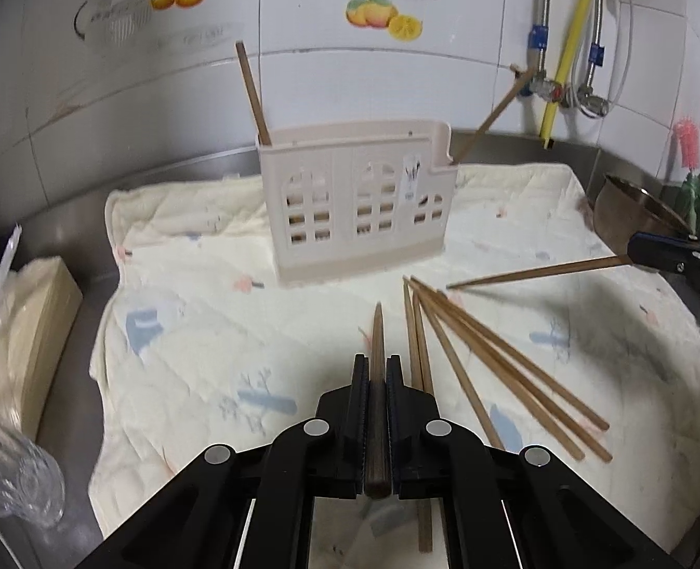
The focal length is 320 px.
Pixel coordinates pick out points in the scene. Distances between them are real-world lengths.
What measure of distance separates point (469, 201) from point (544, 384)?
0.296 metres

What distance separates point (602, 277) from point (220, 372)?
0.445m

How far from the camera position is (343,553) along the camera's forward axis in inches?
5.43

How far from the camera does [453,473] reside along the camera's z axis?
5.9cm

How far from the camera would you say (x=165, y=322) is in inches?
10.60

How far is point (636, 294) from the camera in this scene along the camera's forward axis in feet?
0.958

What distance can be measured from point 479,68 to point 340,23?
0.207 metres

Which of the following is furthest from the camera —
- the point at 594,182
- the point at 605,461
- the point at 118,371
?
the point at 594,182

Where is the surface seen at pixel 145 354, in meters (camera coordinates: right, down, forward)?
(-0.186, 0.062, 0.242)

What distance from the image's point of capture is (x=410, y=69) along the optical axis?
33.5cm

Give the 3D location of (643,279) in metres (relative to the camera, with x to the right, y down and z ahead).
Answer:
(0.420, -0.007, 0.316)

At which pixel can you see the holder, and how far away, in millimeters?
(356, 206), 279 millimeters

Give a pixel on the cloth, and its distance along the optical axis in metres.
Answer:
(177, 280), 0.312 metres

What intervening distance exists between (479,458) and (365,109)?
39.6cm

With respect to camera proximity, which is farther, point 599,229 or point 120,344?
point 599,229

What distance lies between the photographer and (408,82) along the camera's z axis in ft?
1.136

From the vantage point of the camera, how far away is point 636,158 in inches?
15.72

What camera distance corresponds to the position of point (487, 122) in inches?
9.67

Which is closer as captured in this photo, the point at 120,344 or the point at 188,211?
the point at 120,344

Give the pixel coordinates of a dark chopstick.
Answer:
(377, 343)
